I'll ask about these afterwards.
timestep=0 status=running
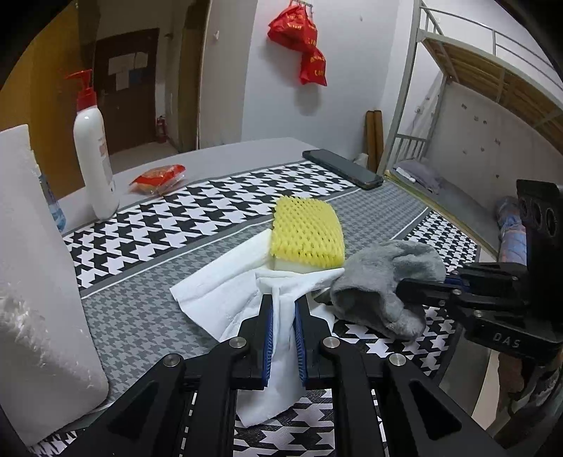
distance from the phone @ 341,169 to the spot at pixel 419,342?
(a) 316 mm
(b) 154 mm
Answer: a
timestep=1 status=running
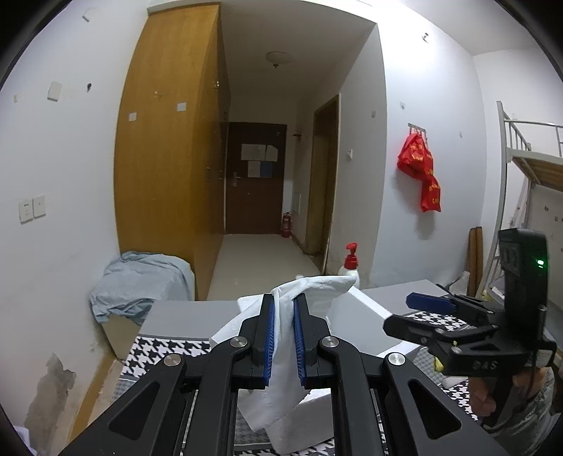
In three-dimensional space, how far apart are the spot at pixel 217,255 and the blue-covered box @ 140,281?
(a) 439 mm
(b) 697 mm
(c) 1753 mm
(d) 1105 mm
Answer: c
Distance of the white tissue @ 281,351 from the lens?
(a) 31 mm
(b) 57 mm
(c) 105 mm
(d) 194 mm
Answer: c
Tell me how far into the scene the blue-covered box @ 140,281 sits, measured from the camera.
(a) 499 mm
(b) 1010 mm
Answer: b
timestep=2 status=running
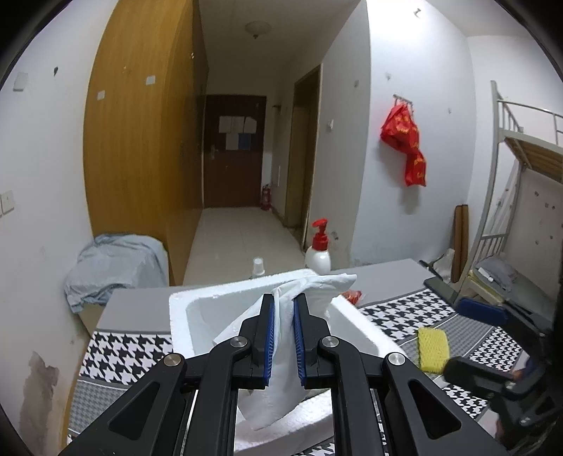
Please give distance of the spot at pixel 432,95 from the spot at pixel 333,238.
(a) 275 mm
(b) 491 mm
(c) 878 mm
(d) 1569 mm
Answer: d
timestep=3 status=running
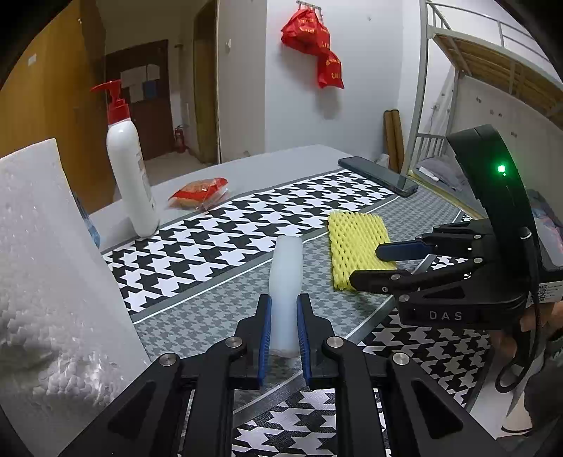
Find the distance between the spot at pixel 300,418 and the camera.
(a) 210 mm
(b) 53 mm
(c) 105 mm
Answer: c
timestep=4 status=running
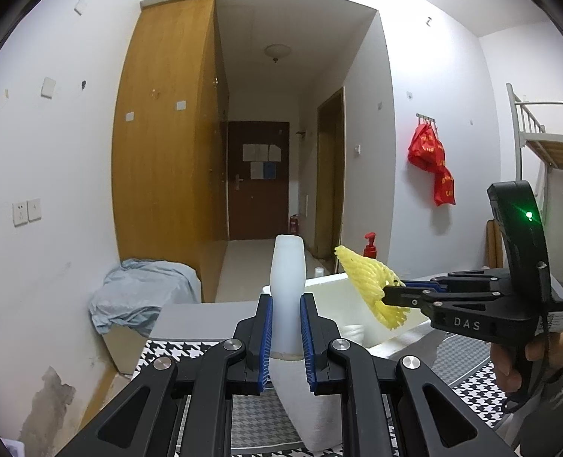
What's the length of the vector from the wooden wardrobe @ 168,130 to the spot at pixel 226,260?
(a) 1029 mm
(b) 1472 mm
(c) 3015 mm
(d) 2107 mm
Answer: d
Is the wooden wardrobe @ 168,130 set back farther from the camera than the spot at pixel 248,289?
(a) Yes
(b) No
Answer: b
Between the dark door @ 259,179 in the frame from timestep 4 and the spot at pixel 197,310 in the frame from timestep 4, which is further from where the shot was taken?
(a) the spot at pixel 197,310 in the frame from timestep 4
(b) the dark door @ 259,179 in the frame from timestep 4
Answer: b
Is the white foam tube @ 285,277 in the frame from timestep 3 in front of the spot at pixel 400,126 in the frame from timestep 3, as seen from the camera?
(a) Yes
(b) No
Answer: a
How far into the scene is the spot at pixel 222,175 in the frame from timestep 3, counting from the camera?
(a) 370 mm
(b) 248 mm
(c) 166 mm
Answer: a
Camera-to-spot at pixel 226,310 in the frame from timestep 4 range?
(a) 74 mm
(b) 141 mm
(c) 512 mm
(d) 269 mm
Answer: c
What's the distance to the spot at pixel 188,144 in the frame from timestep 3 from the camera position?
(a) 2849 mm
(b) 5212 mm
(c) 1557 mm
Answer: a
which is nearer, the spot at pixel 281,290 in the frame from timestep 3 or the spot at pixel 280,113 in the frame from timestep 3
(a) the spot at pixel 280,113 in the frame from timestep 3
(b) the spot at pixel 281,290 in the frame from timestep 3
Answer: b
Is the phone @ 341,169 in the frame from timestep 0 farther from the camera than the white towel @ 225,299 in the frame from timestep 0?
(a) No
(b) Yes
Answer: b
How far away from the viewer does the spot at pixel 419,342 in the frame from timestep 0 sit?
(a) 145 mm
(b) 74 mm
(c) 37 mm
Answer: a
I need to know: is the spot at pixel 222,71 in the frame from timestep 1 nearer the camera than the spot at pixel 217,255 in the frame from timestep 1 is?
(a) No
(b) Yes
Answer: b
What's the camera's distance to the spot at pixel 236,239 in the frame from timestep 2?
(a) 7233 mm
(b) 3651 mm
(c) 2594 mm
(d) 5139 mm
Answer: c
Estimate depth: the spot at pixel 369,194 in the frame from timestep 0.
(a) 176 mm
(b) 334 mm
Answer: b
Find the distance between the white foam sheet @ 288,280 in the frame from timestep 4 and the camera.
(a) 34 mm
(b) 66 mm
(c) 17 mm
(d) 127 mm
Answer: d
